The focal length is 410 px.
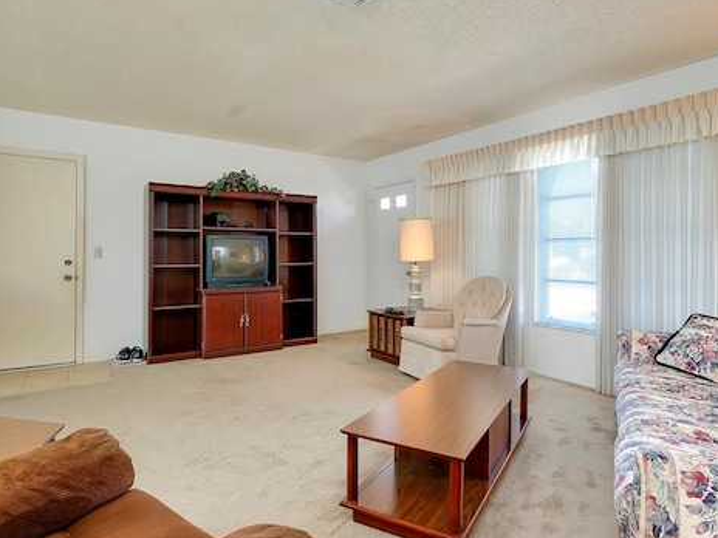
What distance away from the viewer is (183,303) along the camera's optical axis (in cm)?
504

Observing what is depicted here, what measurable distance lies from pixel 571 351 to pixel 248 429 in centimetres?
277

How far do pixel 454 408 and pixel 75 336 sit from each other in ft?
13.8

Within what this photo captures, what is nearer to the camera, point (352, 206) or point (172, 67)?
point (172, 67)

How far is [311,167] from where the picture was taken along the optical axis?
5.86 m

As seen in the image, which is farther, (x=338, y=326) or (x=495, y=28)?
(x=338, y=326)

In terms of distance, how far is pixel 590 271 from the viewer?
3466mm

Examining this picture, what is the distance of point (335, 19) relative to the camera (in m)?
2.41

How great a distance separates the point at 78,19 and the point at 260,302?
312 centimetres

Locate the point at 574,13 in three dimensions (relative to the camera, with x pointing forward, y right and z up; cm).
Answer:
(221, 123, 146)

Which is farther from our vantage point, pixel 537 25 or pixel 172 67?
pixel 172 67

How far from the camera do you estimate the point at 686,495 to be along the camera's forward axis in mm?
1033

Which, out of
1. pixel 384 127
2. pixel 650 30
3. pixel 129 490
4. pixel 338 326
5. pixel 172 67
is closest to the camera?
pixel 129 490

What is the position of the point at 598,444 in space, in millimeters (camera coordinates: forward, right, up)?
(2408, 1461, -1068)

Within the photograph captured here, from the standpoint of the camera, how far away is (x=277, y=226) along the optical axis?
206 inches

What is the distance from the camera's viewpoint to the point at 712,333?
2325mm

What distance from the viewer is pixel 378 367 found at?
4224mm

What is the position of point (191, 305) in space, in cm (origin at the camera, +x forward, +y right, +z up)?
(485, -188, -41)

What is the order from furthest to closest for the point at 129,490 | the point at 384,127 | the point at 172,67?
1. the point at 384,127
2. the point at 172,67
3. the point at 129,490

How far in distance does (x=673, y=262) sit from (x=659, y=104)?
1.18 meters

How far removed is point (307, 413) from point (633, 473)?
2.26m

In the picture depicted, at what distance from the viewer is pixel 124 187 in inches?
186

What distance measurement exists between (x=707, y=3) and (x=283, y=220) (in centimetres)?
474
